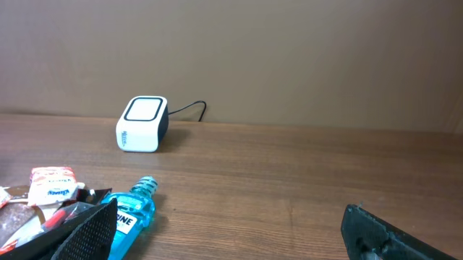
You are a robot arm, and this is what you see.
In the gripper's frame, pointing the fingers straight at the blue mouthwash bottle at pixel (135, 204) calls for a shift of 0.124 meters left and 0.146 meters down.
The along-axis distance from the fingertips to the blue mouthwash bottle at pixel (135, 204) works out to 0.165 meters.
